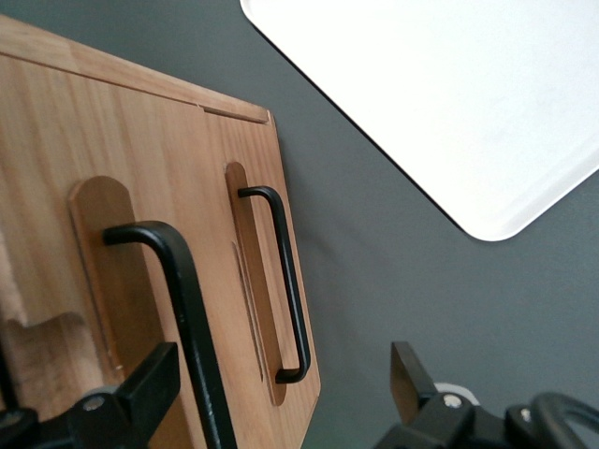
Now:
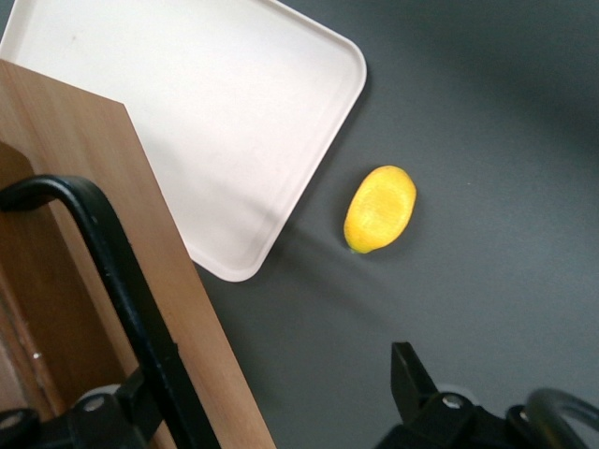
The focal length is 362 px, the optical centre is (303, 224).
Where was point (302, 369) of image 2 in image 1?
[517, 344]
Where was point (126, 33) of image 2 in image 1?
out of view
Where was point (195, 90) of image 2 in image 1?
[503, 17]
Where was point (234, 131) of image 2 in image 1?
[535, 76]
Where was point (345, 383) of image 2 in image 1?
[561, 369]
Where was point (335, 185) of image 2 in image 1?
out of view
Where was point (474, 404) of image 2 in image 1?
on the gripper
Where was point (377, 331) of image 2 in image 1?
out of view
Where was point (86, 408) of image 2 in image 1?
on the gripper
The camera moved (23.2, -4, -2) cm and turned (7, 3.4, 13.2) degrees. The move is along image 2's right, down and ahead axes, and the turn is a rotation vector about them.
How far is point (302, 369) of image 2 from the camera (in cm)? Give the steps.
Match in image 1: (517, 344)
Lens distortion: small
Without the rotation = (517, 344) rotated by (-7, -3.4, -13.2) degrees = (523, 339)
Disparity in x = 523 − 302 = 221 px
Pixels from centre = 523 − 303 = 220 px
Depth = (focal length × move right − pixels from centre × move ahead) / disparity = (362 × 23.2 − 220 × (-2)) / 221 = (8398.4 − (-440)) / 221 = 8838.4 / 221 = 40.0 cm
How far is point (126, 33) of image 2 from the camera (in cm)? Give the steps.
Match in image 1: out of view, so can't triangulate
Depth by eye ≈ 38.2 cm
